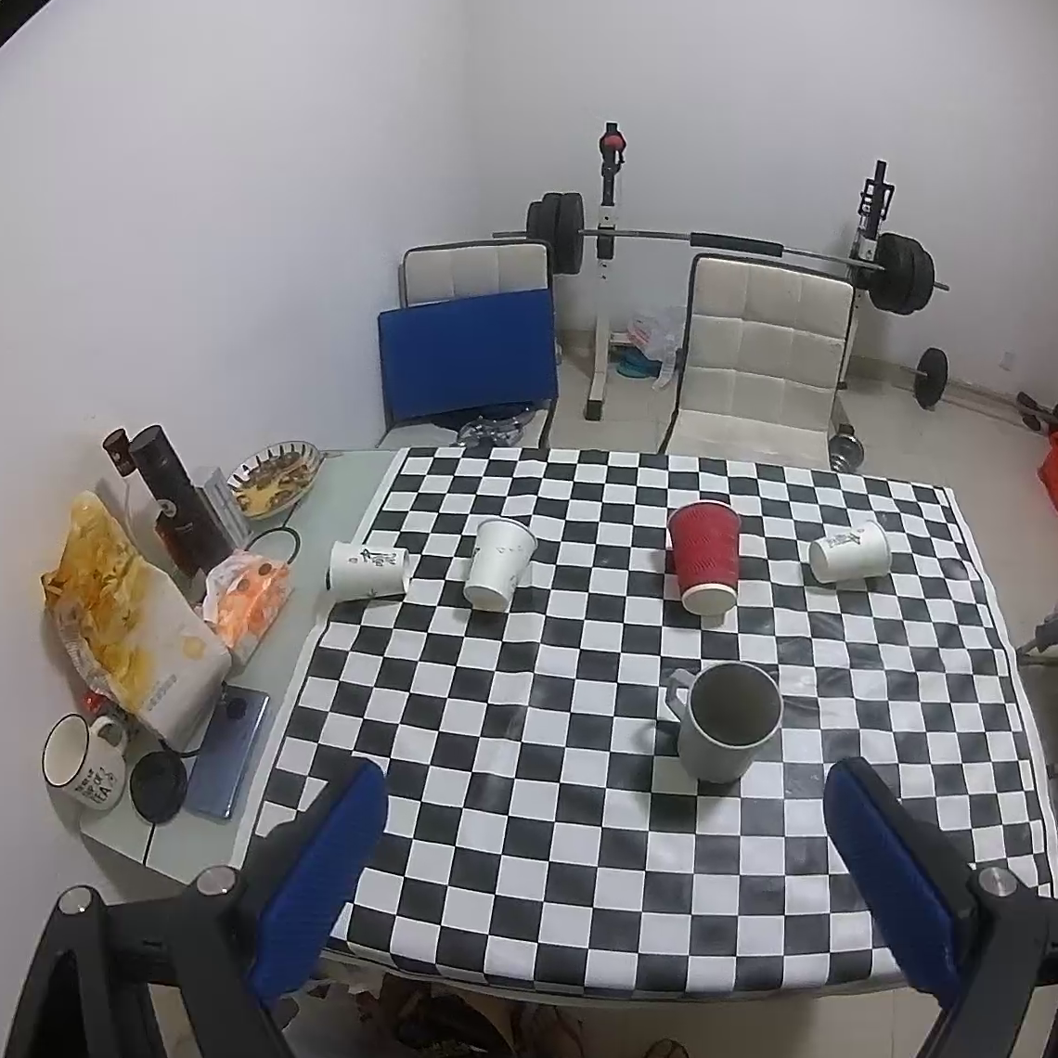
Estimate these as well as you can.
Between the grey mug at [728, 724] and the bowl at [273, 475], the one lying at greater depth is the bowl.
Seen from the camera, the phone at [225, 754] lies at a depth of 48.9cm.
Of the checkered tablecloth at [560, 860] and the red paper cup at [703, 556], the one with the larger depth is the red paper cup.
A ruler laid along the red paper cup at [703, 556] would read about 12.5cm.
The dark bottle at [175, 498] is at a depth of 50.3cm.
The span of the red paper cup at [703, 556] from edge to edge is 7.6cm.
